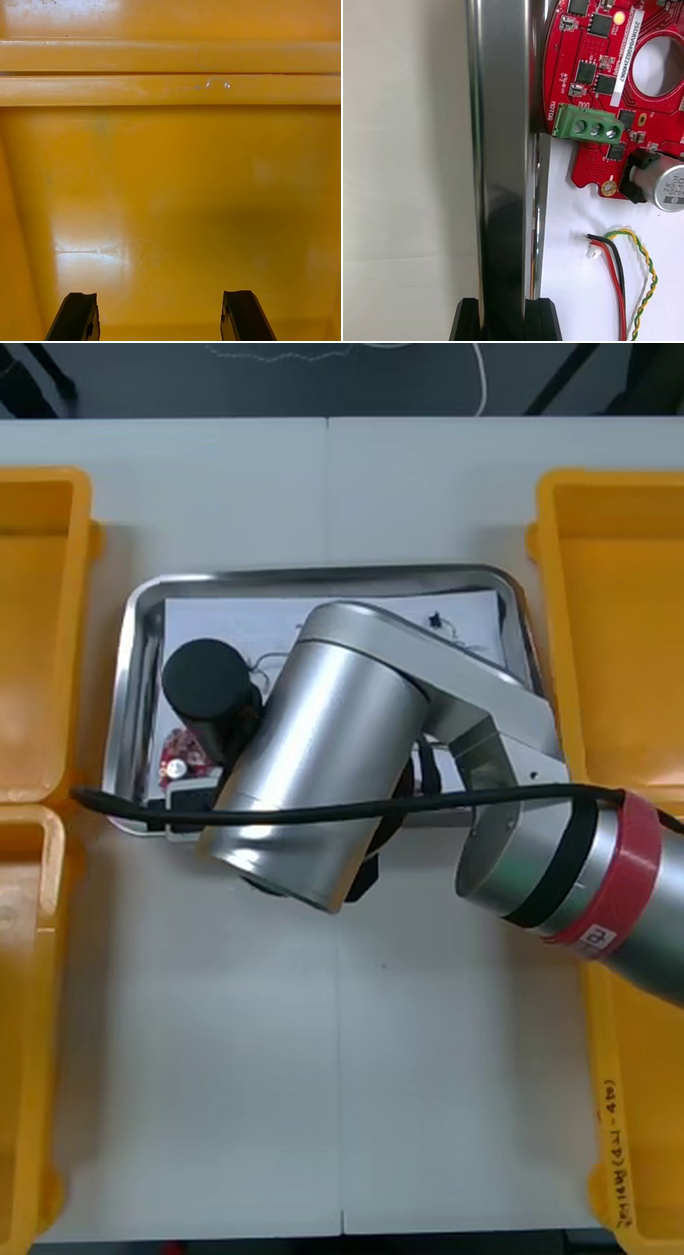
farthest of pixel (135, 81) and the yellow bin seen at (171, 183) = yellow bin seen at (171, 183)
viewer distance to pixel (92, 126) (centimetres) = 21
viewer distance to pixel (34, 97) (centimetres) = 14
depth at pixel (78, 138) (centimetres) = 21
